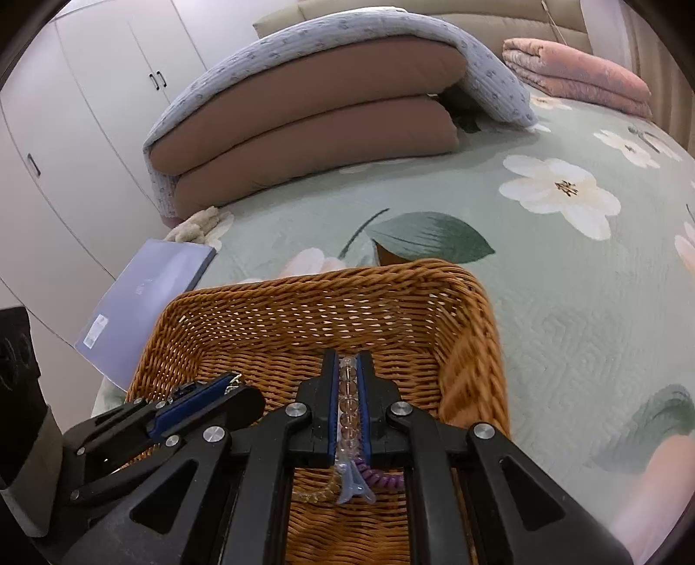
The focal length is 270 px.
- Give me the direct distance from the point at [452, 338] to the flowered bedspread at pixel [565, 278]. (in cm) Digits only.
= 14.3
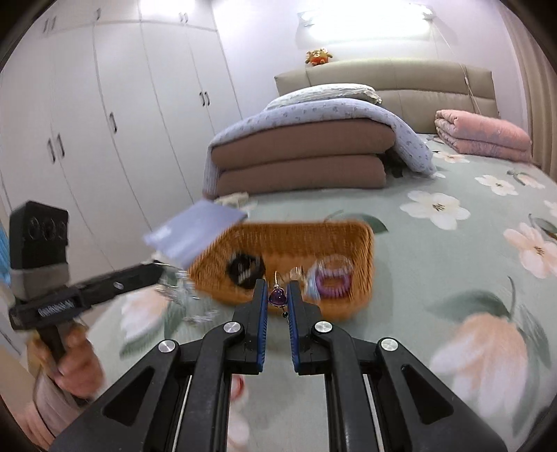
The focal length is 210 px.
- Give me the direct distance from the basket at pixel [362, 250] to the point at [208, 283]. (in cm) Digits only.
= 26.2
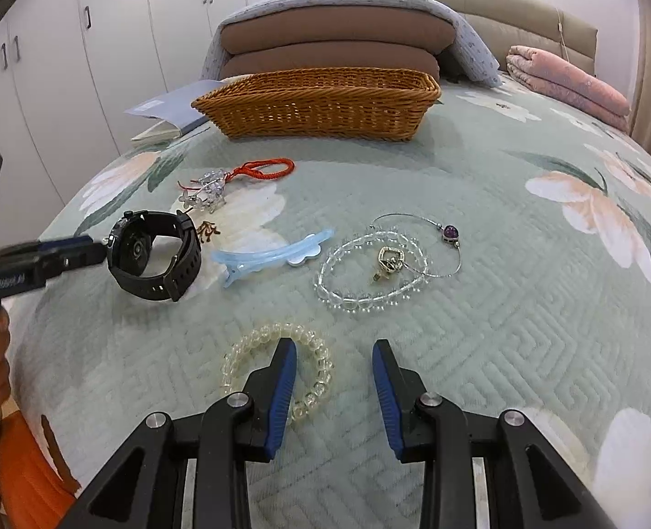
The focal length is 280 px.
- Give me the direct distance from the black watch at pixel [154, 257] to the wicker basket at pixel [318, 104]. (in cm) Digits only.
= 20.6
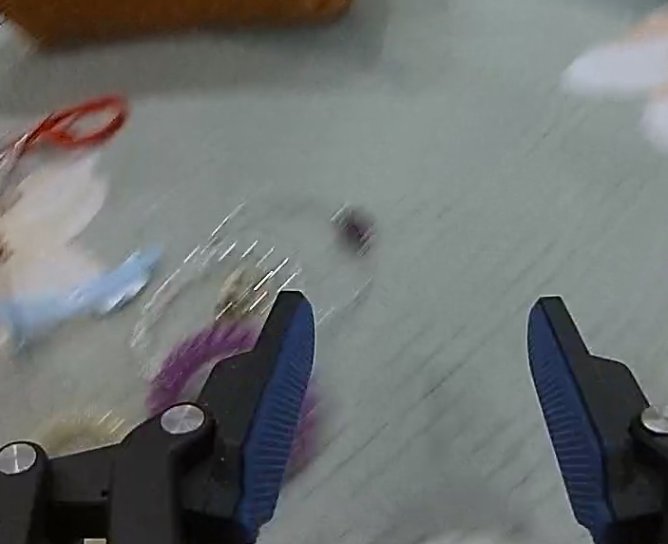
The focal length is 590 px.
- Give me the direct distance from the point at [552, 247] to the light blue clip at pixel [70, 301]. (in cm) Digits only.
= 18.1
